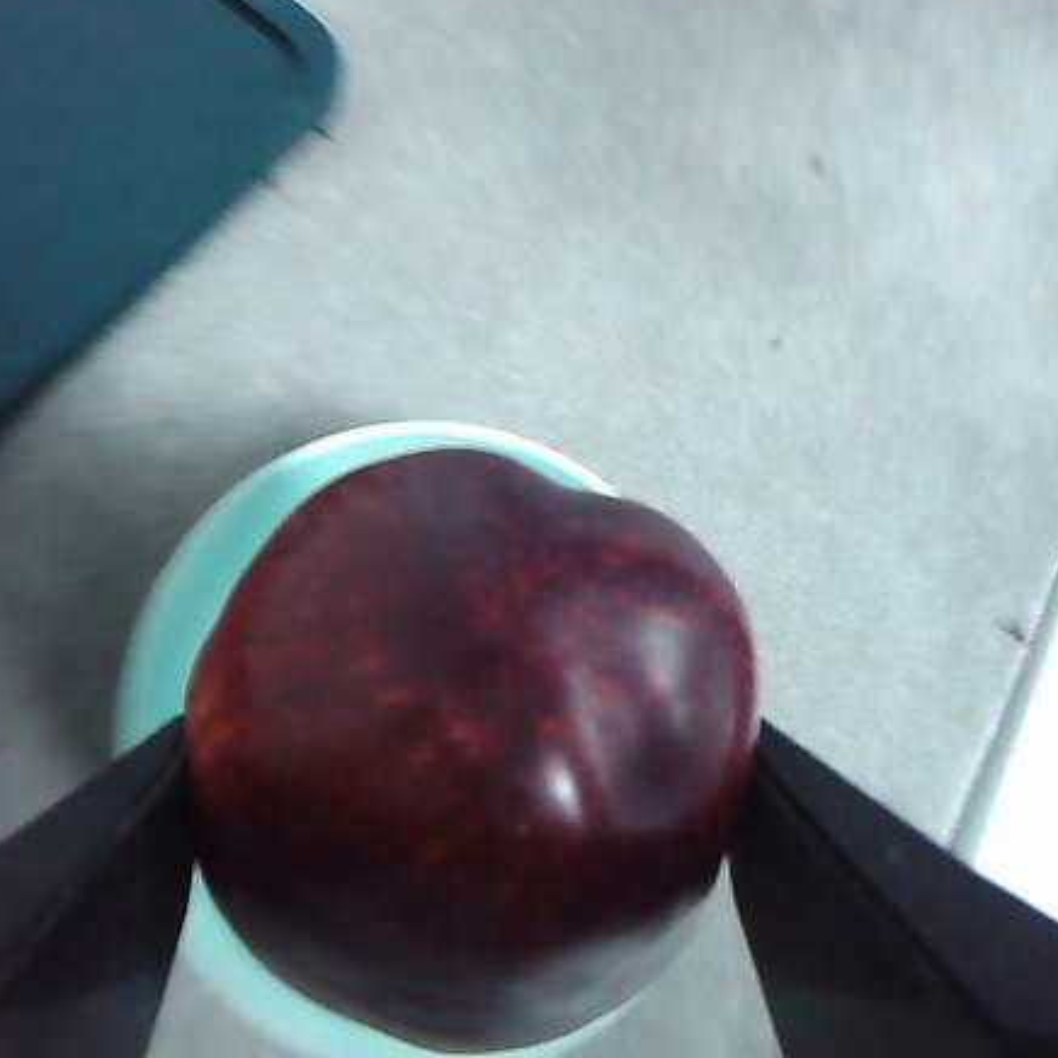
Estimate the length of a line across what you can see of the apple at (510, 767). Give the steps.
Actual size ~ 5.3 cm
Opposite edges: (199, 660), (725, 842)
Size in the image = sqrt((725 - 199)**2 + (842 - 660)**2) = 557 px
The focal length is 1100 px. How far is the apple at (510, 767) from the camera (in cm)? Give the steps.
Depth = focal length * actual size / size in the image = 1100 * 5.3 / 557 = 10.5 cm
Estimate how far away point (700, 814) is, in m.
0.10
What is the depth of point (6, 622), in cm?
25.3
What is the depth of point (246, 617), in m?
0.11
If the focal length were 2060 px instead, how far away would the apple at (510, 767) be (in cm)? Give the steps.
Depth = focal length * actual size / size in the image = 2060 * 5.3 / 557 = 19.6 cm
